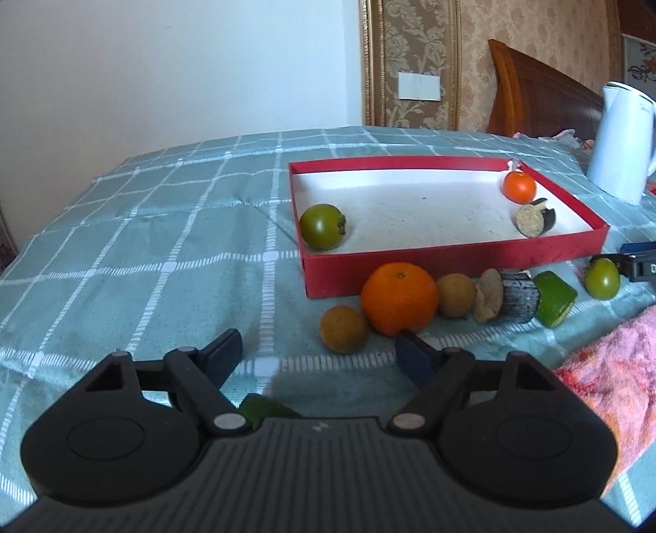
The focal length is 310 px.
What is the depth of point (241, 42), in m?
0.67
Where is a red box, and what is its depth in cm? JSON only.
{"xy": [445, 215], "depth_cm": 28.4}
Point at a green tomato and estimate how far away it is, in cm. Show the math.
Position in the image: (322, 224)
Edges: (299, 226), (345, 226)
Size in the image = 345 - 299 = 46 px
Real size: about 3.4 cm
Distance from the camera = focal length * real size / size in the image = 310 * 3.4 / 46 = 22.9 cm
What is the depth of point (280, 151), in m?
0.49
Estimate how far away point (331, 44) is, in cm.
75.8
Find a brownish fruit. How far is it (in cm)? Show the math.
Position in the image: (342, 328)
Edges: (337, 305), (349, 353)
Size in the image = sqrt((349 - 337)^2 + (353 - 305)^2) = 49 px
Real size: about 2.6 cm
Distance from the camera = focal length * real size / size in the image = 310 * 2.6 / 49 = 16.4 cm
